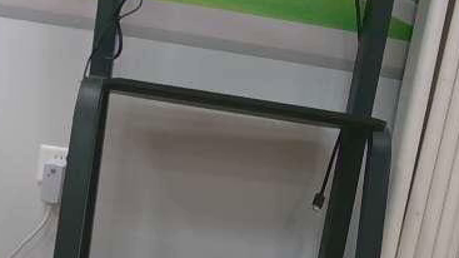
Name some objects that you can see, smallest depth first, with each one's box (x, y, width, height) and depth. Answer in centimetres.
white power adapter: [41, 159, 25, 45], 104.6 cm
white wall socket: [36, 144, 32, 39], 106.7 cm

